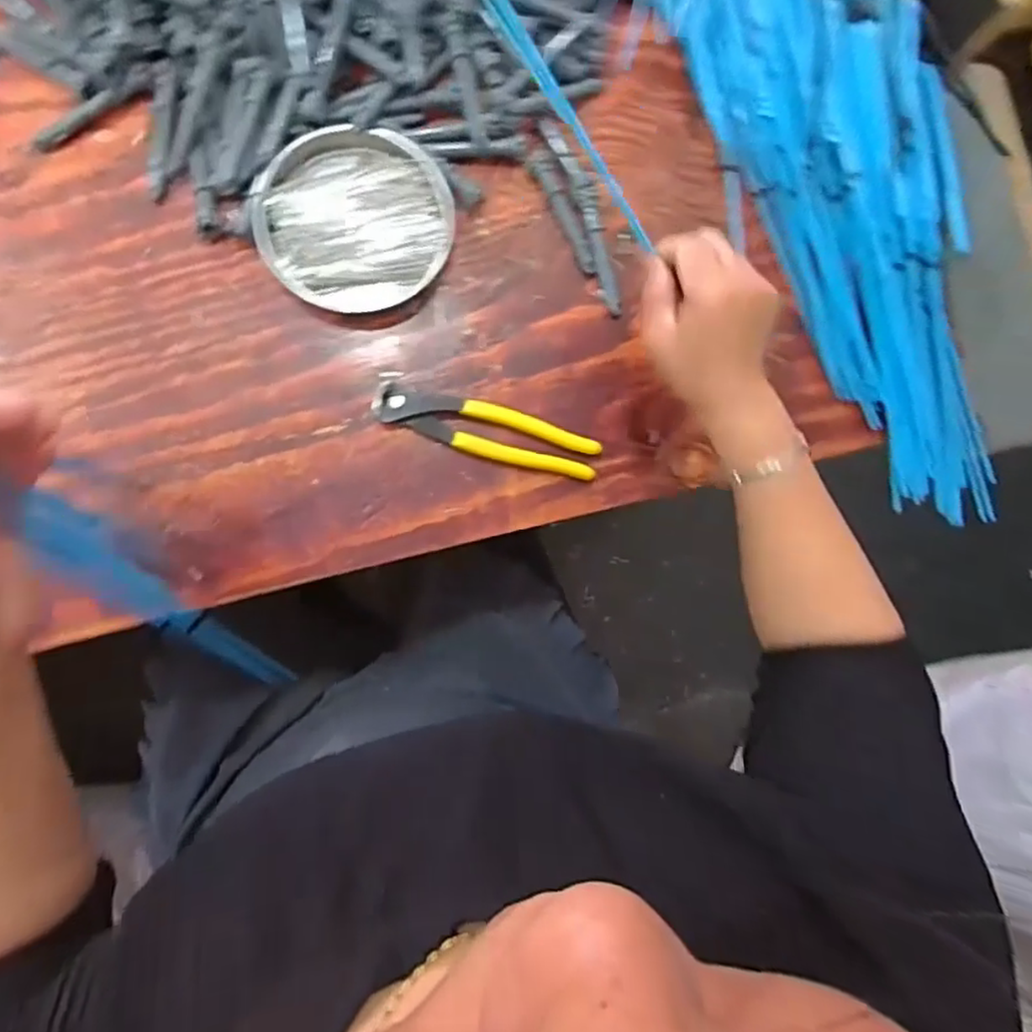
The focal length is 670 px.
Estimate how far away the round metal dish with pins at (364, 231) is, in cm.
49.0
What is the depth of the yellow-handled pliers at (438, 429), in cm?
49.9
